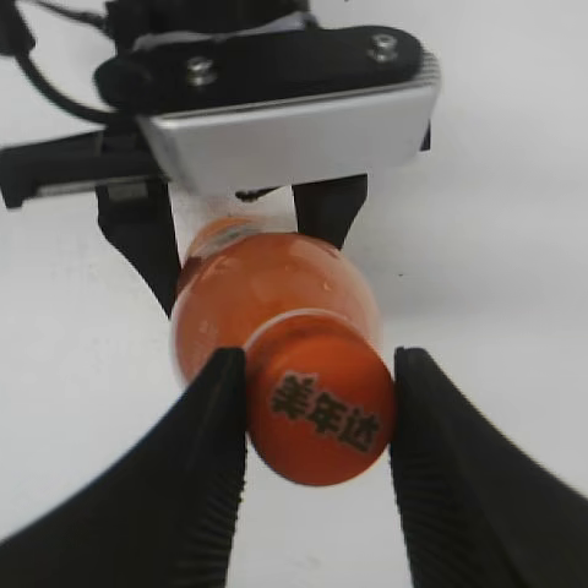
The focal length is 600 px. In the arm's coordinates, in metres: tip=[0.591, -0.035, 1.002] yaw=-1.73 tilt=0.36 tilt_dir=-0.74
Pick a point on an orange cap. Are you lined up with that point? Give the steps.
Orange cap: at (322, 413)
Going straight down, the gripper lands at: (321, 397)
Gap right in the picture ≈ -0.002 m
Gap up in the picture ≈ 0.002 m
Picture right, in the arm's axes = (cos(yaw), sin(yaw)) = (cos(-1.73), sin(-1.73)) = (-0.159, -0.987)
Picture up, in the arm's axes = (-sin(yaw), cos(yaw)) = (0.987, -0.159)
Move = gap right × picture right + gap up × picture up = -0.002 × (-0.159, -0.987) + 0.002 × (0.987, -0.159) = (0.002, 0.002) m
Target = tip + move = (0.591, -0.035) + (0.002, 0.002) = (0.593, -0.033) m
Distance to move = √(0.002² + 0.002²) = 0.003 m
Lined up (within 0.02 m)? 0.003 < 0.02, so yes
